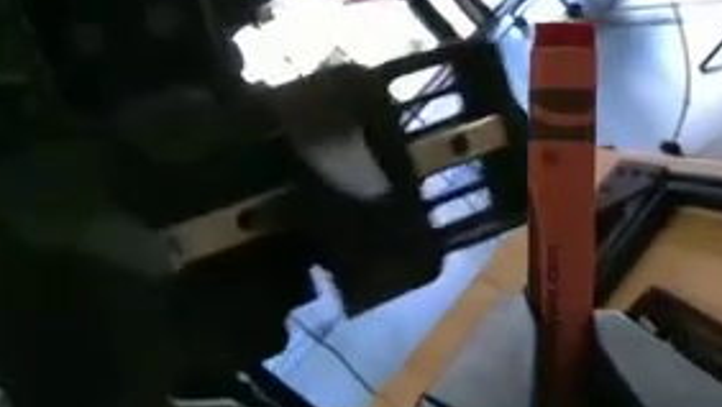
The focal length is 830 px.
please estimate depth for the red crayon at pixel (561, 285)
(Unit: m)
0.094 m
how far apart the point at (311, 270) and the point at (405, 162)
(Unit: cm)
4.4 cm
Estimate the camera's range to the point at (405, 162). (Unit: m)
0.208 m
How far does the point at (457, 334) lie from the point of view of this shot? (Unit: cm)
72.9 cm
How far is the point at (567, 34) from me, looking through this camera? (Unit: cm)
9.5 cm
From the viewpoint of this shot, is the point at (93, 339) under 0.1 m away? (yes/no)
No
